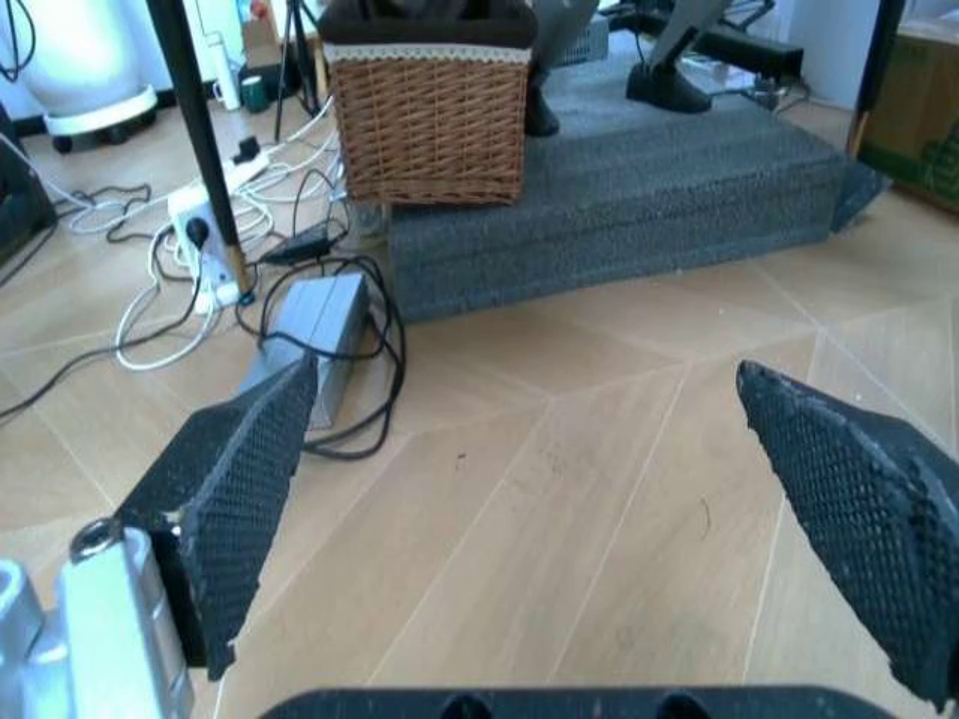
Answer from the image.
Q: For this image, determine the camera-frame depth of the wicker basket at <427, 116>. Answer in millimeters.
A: 748
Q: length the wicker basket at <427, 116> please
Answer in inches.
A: 11.4
